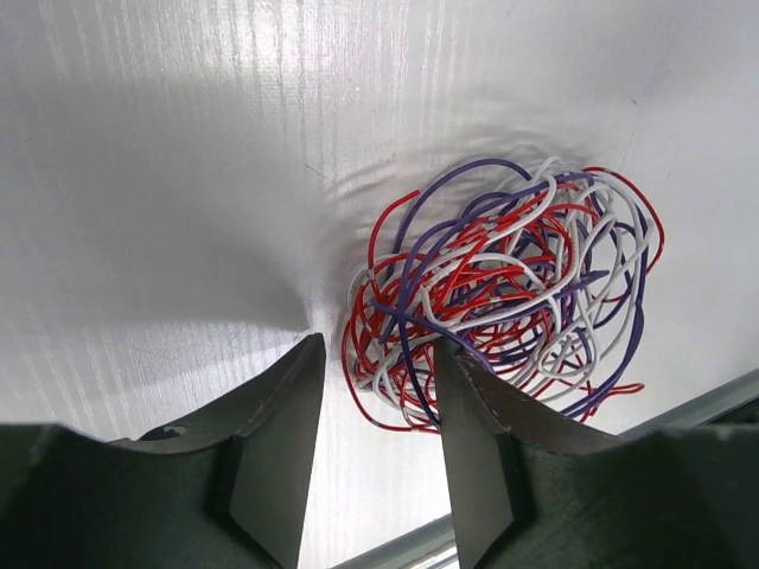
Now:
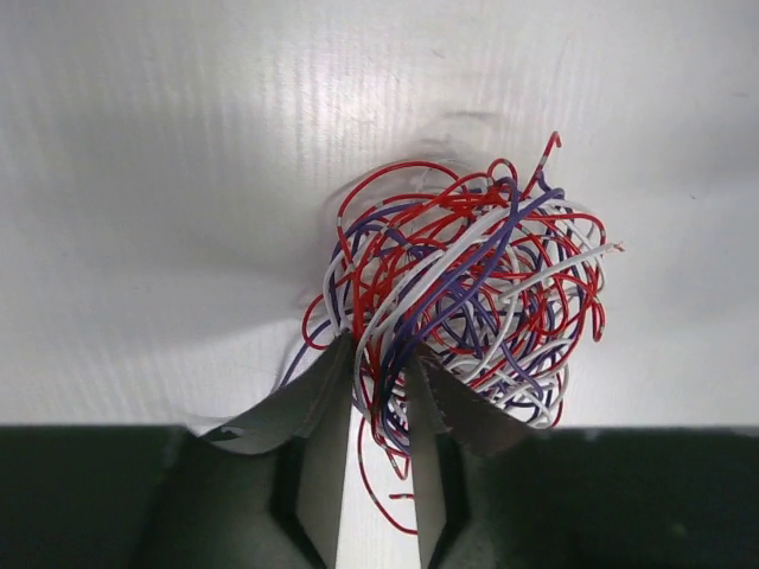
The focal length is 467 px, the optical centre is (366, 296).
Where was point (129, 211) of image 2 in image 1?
out of view
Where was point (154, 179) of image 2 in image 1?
out of view
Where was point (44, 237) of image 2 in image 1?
out of view
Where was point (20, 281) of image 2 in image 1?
out of view
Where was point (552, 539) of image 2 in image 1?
on the gripper
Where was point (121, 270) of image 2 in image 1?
out of view
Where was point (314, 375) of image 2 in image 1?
on the gripper
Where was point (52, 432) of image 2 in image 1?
on the gripper
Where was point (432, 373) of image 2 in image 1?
on the gripper
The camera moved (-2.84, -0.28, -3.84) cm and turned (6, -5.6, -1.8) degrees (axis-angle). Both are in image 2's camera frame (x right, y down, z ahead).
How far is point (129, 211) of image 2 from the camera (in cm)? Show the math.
Match in image 1: out of view, so can't triangulate
Depth by eye ≈ 13.3 cm
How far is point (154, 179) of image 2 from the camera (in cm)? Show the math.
Match in image 1: out of view, so can't triangulate
Depth by eye ≈ 13.1 cm
